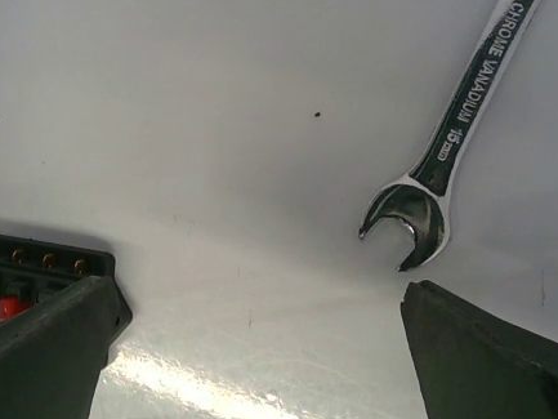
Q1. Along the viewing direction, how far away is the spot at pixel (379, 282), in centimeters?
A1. about 19.2 centimeters

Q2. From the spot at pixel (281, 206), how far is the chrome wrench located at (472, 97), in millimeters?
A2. about 79 millimeters

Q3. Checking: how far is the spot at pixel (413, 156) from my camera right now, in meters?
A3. about 0.187 meters

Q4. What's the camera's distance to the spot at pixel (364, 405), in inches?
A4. about 7.7 inches

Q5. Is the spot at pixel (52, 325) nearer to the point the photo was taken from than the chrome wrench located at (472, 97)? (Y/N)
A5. Y

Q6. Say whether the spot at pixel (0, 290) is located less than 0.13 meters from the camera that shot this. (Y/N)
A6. N

